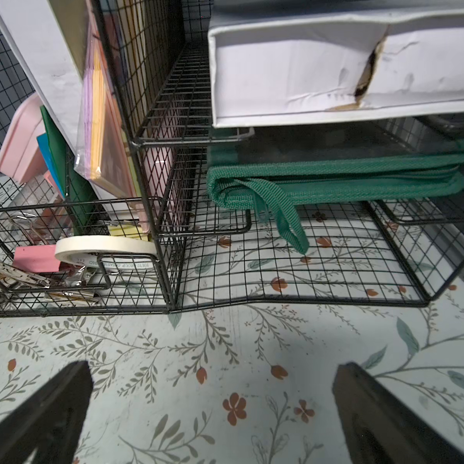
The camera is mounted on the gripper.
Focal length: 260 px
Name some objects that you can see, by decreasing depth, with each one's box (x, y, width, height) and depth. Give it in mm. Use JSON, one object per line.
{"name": "green folder", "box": [41, 106, 56, 129], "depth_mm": 250}
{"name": "pink sticky note pad", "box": [13, 244, 47, 29], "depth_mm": 248}
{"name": "masking tape roll", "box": [55, 235, 102, 36], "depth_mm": 189}

